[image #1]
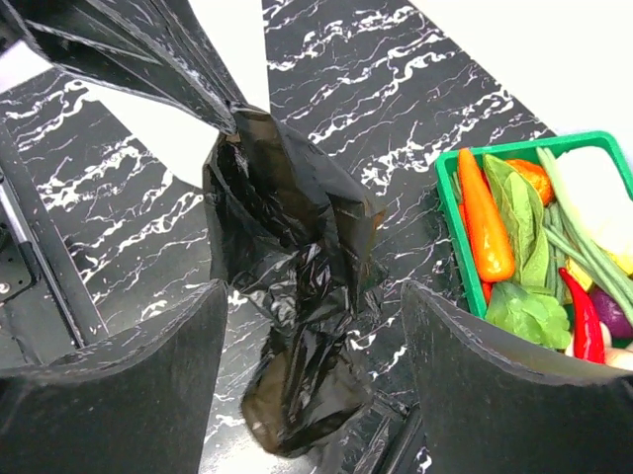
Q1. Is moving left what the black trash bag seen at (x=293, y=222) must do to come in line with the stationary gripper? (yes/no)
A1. No

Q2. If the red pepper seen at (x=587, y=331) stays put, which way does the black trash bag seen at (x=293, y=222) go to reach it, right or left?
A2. Right

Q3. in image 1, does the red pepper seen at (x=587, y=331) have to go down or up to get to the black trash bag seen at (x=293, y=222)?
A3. Up

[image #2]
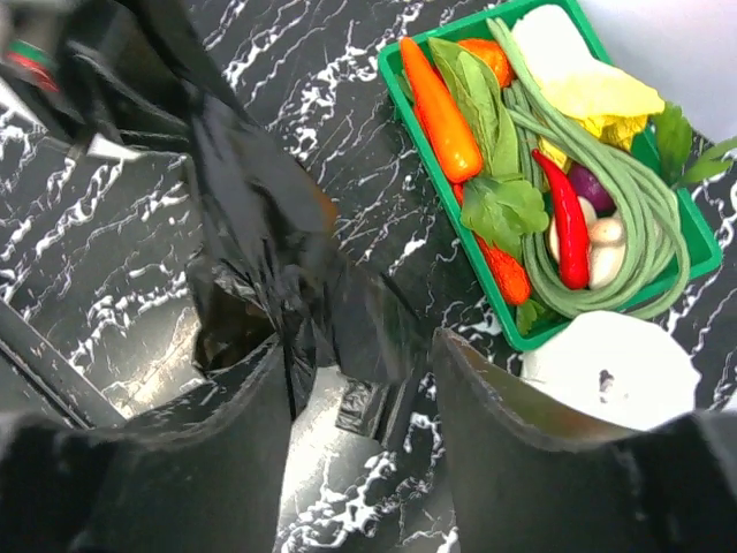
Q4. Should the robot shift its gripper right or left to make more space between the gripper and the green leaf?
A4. Left

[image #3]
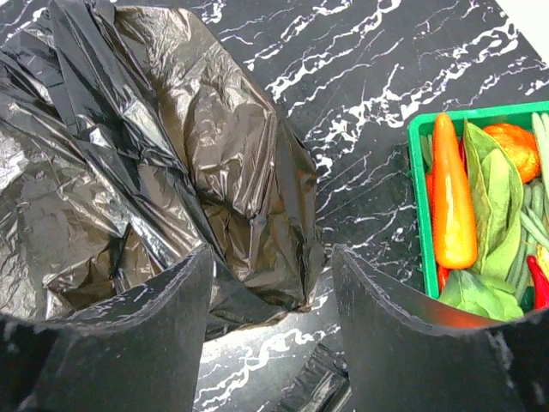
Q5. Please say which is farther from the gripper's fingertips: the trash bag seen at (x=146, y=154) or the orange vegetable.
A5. The orange vegetable

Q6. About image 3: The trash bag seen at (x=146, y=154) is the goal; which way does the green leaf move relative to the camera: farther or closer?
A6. Closer

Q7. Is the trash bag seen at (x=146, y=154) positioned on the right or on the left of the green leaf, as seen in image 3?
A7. Left

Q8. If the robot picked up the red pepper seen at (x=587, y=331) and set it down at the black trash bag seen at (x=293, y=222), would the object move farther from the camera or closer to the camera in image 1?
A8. Closer

